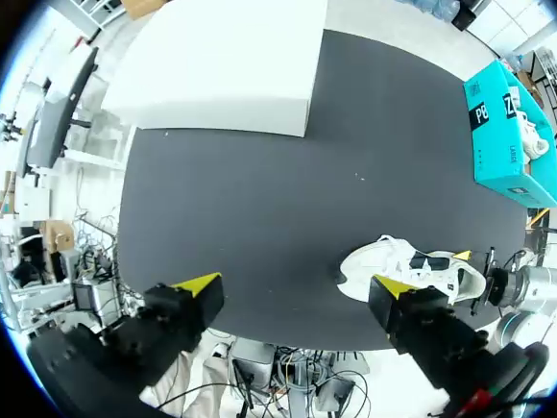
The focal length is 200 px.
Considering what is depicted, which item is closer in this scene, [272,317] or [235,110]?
[235,110]

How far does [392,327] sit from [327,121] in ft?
1.111

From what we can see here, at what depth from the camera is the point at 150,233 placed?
368 millimetres

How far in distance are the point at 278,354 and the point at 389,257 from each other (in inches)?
40.44

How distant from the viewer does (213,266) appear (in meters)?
0.354

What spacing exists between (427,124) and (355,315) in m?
0.417

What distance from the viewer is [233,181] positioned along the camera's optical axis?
1.140ft

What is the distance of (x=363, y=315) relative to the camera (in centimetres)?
32.7

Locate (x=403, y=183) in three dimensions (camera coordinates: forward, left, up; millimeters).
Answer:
(318, -228, 48)

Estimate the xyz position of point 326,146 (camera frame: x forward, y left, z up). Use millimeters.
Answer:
(331, -81, 108)

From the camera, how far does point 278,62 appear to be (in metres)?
0.195

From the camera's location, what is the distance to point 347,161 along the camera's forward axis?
0.328 meters

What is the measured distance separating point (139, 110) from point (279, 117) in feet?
0.776

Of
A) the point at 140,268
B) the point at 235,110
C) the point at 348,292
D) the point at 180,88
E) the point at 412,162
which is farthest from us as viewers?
the point at 140,268

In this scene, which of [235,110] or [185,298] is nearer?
[185,298]

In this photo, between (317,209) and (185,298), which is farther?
(317,209)

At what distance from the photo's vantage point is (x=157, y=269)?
1.208 ft

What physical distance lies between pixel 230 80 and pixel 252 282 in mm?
319

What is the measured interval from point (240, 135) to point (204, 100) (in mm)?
127

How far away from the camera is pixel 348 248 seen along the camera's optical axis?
329 mm

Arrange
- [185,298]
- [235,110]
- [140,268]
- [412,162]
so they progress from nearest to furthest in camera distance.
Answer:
[185,298] < [235,110] < [412,162] < [140,268]

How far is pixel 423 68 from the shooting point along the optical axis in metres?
0.304

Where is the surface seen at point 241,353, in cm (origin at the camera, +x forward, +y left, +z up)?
(85.2, 20.8, -75.2)
